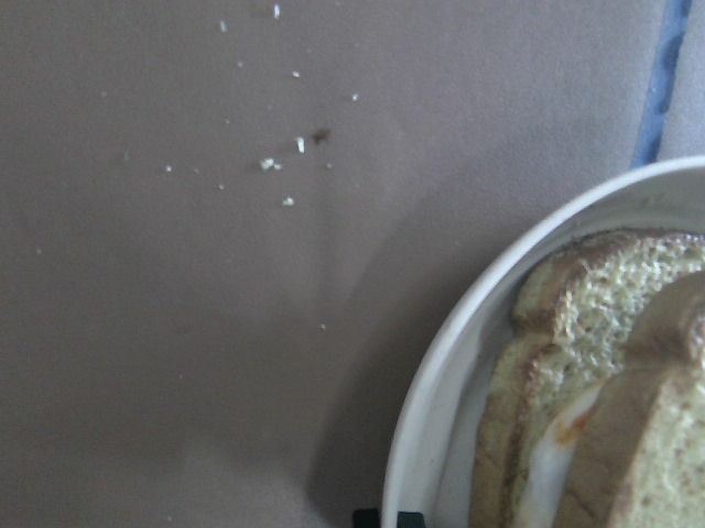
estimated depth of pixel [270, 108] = 13.3 cm
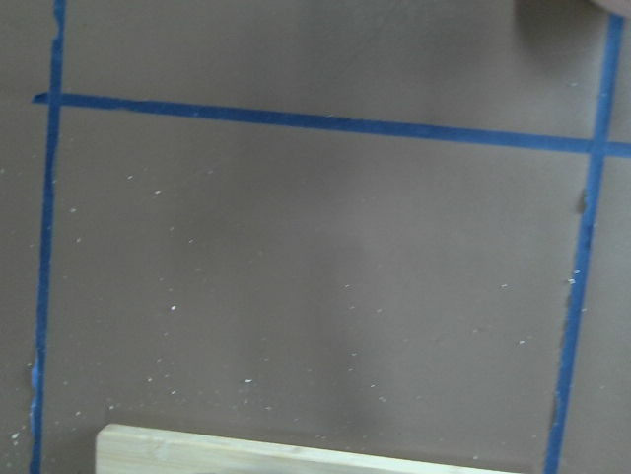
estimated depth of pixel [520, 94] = 32.1 cm
